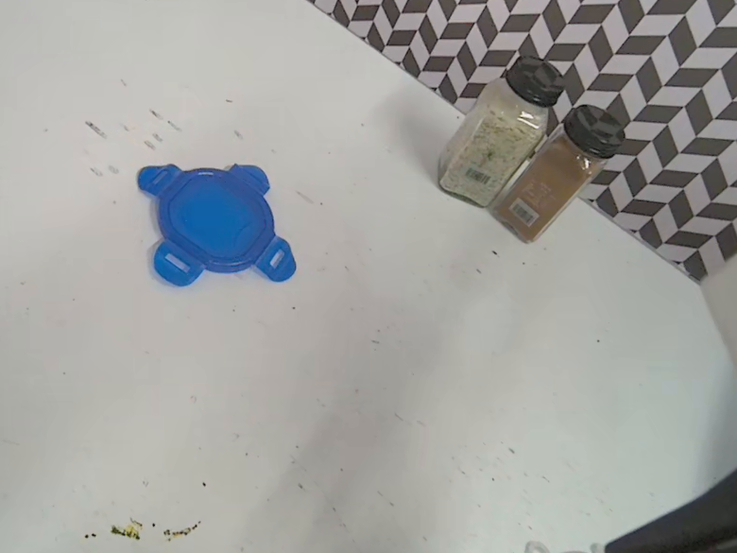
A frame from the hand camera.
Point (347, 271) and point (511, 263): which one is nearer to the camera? point (347, 271)
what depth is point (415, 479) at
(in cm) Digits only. 41.0
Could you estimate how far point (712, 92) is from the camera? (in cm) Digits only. 61.2
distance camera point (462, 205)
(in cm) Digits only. 57.4
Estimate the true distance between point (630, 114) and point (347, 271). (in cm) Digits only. 33.2
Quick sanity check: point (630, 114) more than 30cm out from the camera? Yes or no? yes
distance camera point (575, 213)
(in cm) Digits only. 63.2
